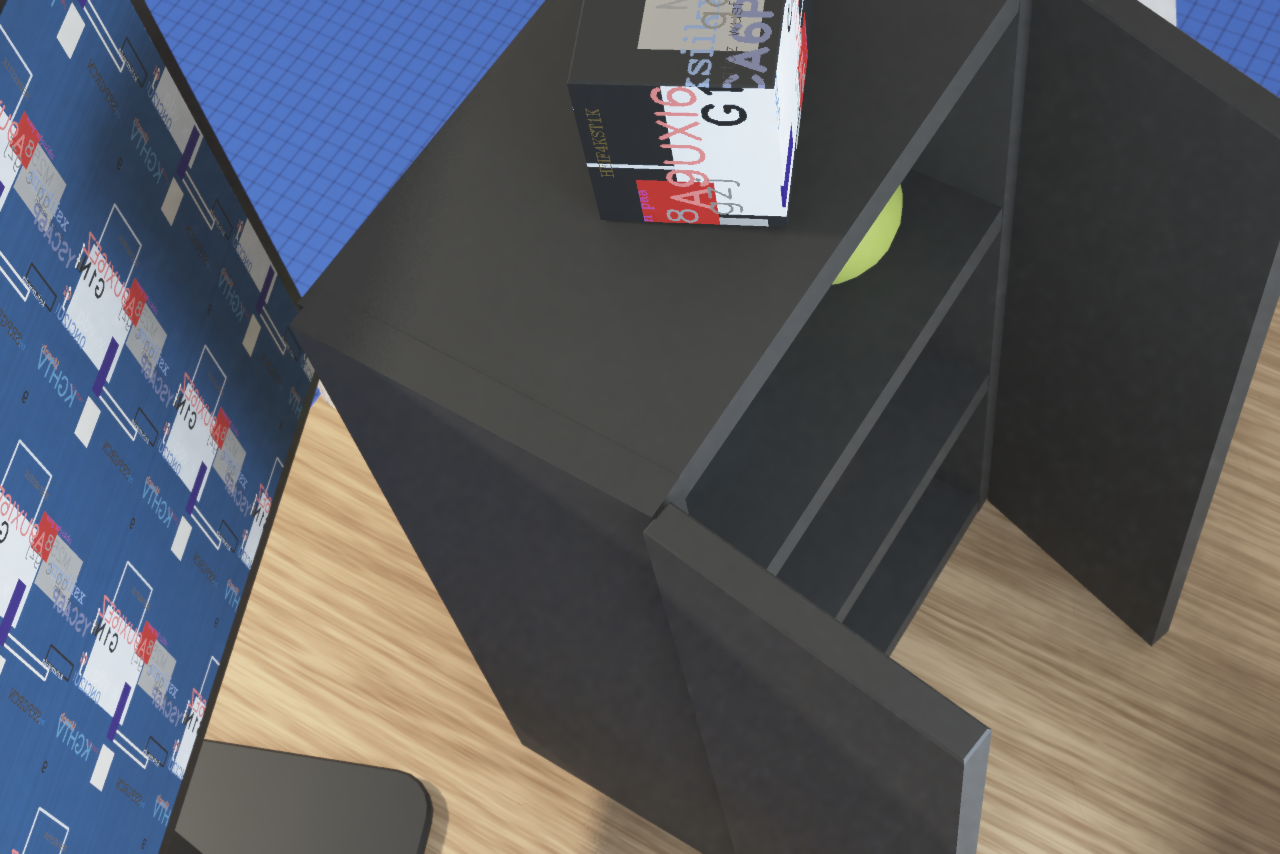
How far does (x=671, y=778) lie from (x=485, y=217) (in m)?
0.346

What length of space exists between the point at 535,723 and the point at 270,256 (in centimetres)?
28.3

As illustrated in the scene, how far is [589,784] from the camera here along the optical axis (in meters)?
1.021

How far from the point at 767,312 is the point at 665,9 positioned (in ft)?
0.355

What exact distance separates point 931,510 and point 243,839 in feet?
1.437

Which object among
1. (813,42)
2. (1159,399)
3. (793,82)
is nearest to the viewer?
(793,82)

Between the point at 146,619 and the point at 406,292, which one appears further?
the point at 146,619

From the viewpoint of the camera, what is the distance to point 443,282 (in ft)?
2.123

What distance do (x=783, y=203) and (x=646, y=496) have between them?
0.379 feet

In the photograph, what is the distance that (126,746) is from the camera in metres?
0.821

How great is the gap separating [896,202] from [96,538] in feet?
1.212

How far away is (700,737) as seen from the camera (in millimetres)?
789

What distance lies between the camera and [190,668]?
2.880 ft

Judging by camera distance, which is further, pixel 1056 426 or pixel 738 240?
pixel 1056 426

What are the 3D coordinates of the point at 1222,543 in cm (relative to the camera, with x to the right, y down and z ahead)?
(33.7, 6.7, 104.6)

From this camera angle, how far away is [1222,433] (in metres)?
0.805

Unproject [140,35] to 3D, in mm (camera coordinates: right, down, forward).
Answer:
(-210, -165, 761)

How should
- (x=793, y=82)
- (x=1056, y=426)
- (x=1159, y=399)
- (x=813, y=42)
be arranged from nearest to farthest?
1. (x=793, y=82)
2. (x=813, y=42)
3. (x=1159, y=399)
4. (x=1056, y=426)

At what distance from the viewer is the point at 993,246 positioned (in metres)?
0.837

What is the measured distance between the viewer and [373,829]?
1016mm

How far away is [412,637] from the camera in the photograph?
1082 mm

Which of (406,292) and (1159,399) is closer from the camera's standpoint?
(406,292)

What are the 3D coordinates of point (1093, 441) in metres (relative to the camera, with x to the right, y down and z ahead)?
(0.228, 0.007, 0.907)
